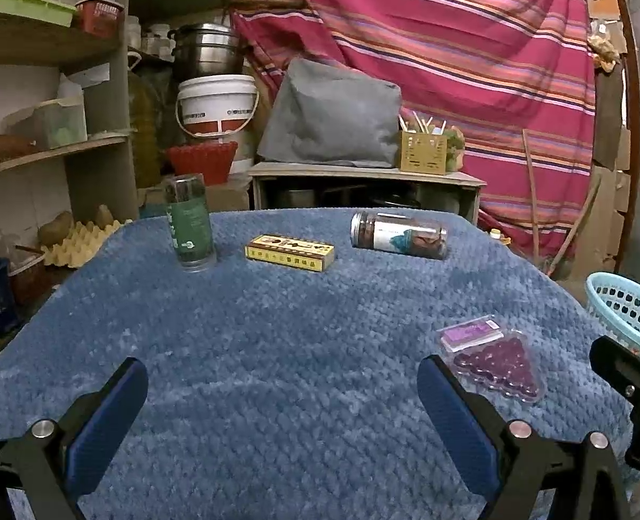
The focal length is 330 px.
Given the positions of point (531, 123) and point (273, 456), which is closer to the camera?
point (273, 456)

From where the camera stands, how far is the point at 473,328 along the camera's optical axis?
0.299 meters

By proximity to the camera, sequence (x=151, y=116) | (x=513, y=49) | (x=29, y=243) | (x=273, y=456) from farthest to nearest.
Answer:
(x=513, y=49)
(x=151, y=116)
(x=29, y=243)
(x=273, y=456)

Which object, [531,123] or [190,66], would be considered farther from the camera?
[531,123]

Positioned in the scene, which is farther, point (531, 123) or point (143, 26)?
point (531, 123)

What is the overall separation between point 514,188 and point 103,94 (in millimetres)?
1723

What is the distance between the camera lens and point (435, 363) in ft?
0.337

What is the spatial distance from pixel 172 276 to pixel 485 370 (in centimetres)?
38.4

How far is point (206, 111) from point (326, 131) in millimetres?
427

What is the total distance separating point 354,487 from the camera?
0.540ft

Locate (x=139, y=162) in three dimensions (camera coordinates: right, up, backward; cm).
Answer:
(-58.1, 32.5, -92.9)

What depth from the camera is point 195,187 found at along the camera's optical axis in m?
0.399

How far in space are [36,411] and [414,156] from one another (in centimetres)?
108.1

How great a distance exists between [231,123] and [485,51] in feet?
3.850

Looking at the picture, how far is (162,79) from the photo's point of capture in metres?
1.033

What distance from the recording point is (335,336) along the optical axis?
308 millimetres

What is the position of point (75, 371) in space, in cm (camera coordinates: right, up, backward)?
(-22.0, -10.2, -22.7)

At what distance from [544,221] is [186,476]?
184.5cm

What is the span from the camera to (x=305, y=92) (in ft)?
3.234

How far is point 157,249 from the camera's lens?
0.486 m

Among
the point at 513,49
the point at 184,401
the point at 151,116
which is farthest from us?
the point at 513,49

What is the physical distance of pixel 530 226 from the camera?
1.442 metres

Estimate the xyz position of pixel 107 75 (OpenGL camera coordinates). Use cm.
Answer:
(-59.0, 54.4, -69.5)
